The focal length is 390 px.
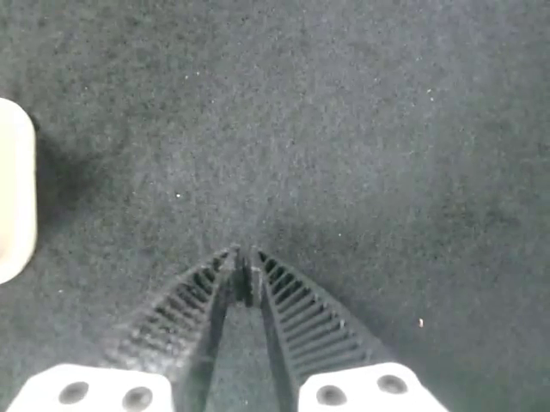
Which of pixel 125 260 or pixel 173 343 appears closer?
pixel 173 343

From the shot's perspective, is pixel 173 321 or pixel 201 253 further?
pixel 201 253

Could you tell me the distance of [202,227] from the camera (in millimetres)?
142

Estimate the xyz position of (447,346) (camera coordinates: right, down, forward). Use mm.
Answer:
(57, 48, 127)

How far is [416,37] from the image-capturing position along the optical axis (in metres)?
0.14

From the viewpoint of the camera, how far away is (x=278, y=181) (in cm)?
14.1

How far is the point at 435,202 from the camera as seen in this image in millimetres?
133

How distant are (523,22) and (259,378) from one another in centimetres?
15.4

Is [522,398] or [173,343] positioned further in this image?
[522,398]

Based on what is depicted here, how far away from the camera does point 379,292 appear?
13.2cm

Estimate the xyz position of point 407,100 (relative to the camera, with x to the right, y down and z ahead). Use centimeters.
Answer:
(4.8, -3.5, 13.8)

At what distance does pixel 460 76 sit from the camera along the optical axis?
0.448ft

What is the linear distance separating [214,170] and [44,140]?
7.0cm

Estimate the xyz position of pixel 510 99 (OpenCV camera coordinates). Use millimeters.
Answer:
(82, -34, 134)

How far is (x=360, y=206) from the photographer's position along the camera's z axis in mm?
136

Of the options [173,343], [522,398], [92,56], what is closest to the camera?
[173,343]

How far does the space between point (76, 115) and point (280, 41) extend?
0.276 feet

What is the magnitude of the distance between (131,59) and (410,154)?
0.366ft

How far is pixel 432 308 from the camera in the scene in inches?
5.07

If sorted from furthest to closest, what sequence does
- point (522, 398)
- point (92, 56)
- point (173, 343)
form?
point (92, 56) → point (522, 398) → point (173, 343)

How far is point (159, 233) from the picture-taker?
14.4cm

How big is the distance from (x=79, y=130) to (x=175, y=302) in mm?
92

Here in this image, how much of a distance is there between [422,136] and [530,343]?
75mm
